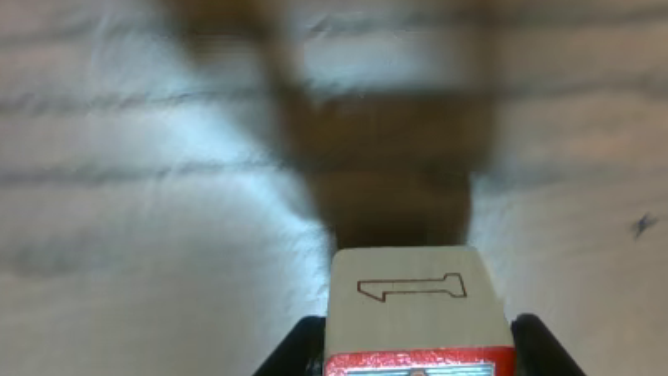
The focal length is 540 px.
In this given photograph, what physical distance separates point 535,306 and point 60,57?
0.113 m

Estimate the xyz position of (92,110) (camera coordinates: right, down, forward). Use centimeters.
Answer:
(-3.9, -1.3, 9.4)

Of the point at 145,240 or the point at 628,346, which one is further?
the point at 628,346

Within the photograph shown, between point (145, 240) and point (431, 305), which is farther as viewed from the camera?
point (145, 240)

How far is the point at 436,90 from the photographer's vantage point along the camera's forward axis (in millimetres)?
92

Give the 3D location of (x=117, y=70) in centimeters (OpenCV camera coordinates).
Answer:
(-3.4, -1.9, 8.9)

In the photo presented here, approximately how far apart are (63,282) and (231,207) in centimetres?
3.9

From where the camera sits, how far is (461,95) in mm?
93

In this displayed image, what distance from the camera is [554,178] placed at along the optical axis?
0.105m

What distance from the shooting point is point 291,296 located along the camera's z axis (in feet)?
0.408

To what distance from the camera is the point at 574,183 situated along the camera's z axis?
0.106m

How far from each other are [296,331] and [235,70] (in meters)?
0.043

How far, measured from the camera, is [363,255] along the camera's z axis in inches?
4.00

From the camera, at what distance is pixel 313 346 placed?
85 millimetres

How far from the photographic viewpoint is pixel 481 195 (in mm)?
107

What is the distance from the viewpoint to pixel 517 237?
11.5 cm

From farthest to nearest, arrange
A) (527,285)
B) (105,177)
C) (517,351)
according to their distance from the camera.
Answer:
(527,285), (105,177), (517,351)

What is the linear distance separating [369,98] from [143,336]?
7.8cm

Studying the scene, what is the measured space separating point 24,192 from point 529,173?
93 millimetres

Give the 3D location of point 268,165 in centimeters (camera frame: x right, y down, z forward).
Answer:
(-1.2, -0.4, 10.2)

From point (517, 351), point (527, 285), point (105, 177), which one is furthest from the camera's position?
point (527, 285)

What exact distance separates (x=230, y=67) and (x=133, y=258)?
48 millimetres

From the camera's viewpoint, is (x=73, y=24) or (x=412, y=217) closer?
(x=73, y=24)
